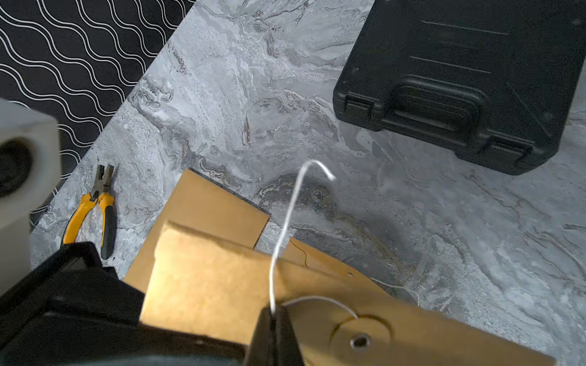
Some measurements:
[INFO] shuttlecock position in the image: Not in frame
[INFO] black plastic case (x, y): <464, 76>
